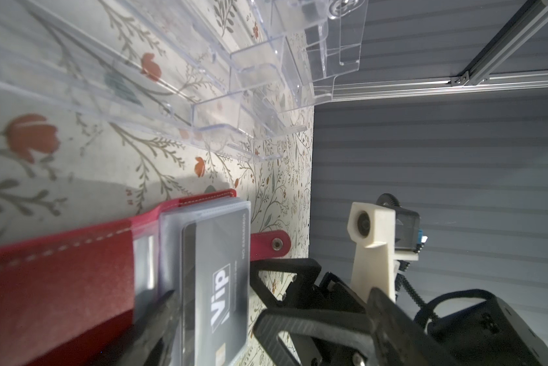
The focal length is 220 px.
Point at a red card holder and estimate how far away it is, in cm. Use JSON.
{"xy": [25, 313], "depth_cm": 5.2}
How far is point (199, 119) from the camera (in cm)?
13.0
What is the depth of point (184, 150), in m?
0.12
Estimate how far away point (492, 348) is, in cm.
14.5
